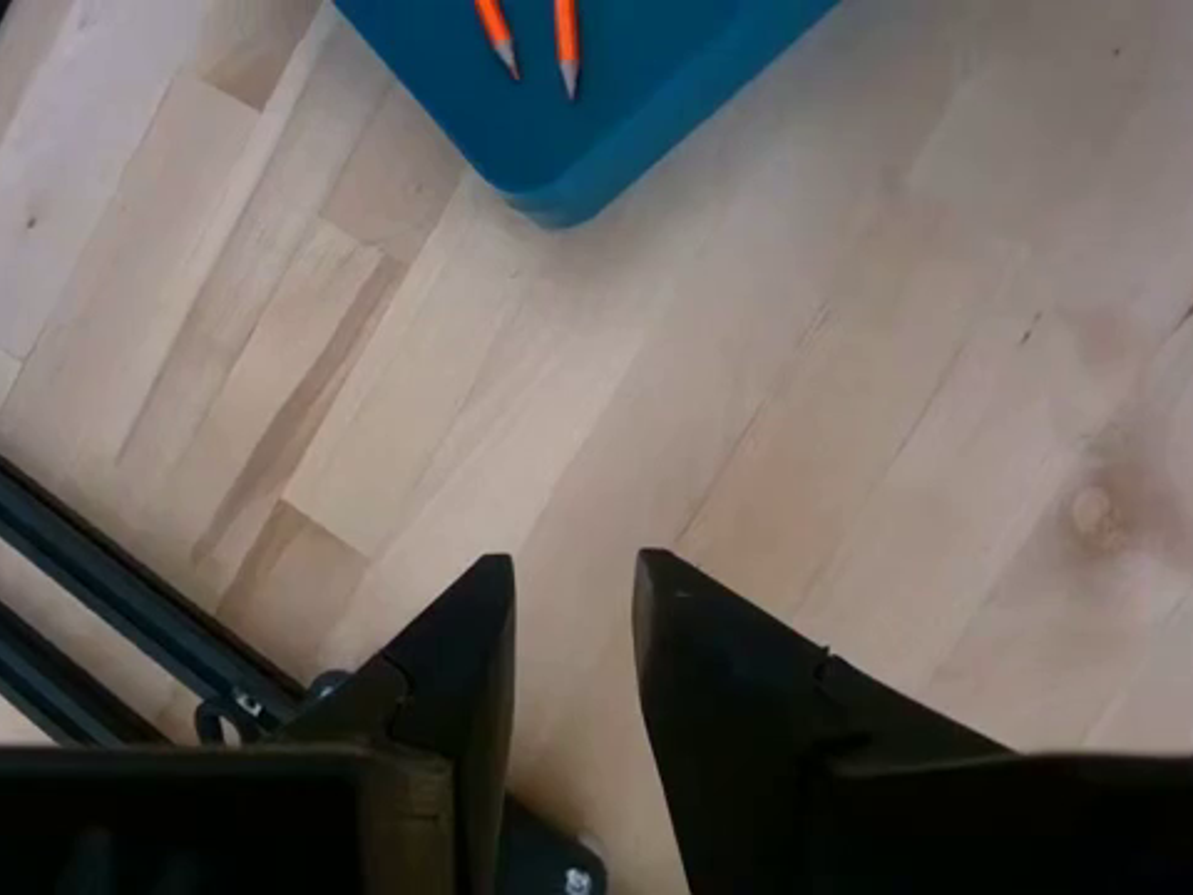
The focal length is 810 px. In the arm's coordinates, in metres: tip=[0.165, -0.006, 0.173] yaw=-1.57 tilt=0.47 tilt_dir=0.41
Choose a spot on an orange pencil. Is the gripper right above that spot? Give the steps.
Orange pencil: at (565, 65)
Spot straight below the gripper: (614, 549)
Offset right in the image ≈ -0.014 m
Offset up in the image ≈ 0.173 m
Image right, in the arm's axes = (cos(yaw), sin(yaw)) = (cos(-1.57), sin(-1.57)) = (0.001, -1.000)
Image up, in the arm's axes = (-sin(yaw), cos(yaw)) = (1.000, 0.001)
Move = offset right * image right + offset up * image up = -0.014 * (0.001, -1.000) + 0.173 * (1.000, 0.001) = (0.173, 0.014) m
Goal = tip + move = (0.165, -0.006) + (0.173, 0.014) = (0.338, 0.008) m
Distance to move = sqrt(0.173^2 + 0.014^2) = 0.174 m
Lined up (within 0.02 m)? 0.174 >= 0.02, so no
